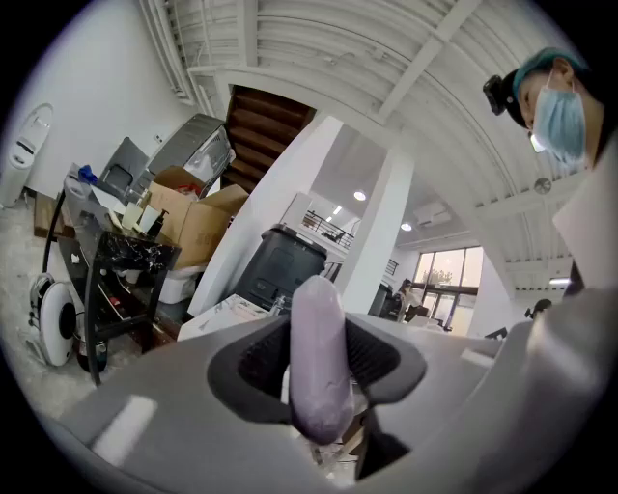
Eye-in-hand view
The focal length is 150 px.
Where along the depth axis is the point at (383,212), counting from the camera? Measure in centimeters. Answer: 90.9 cm
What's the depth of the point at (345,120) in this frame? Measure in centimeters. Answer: 119.1 cm
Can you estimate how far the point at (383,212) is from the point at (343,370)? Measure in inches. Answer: 39.3 in
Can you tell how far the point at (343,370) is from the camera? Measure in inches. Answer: 3.3 in
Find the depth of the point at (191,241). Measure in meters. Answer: 0.765 m
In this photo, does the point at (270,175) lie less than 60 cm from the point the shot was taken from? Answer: No
